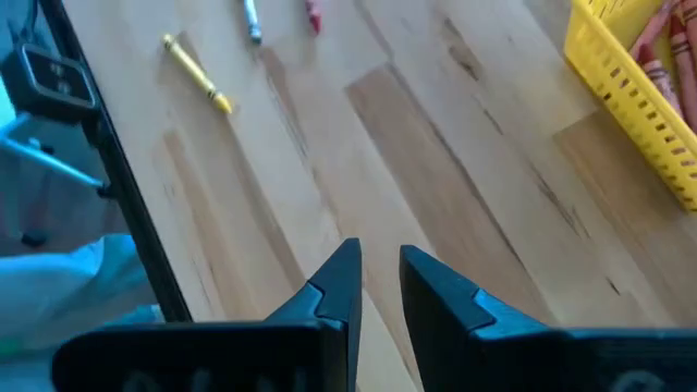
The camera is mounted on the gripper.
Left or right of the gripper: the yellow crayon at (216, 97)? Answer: left
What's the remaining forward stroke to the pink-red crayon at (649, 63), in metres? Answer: 0.119
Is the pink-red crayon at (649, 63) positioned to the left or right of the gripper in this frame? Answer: right
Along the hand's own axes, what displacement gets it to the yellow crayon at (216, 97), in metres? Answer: left 0.118, up 0.032 and forward 0.183
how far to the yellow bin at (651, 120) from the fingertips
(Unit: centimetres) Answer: 16.3
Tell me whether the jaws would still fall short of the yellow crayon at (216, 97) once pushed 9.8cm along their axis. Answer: Yep.
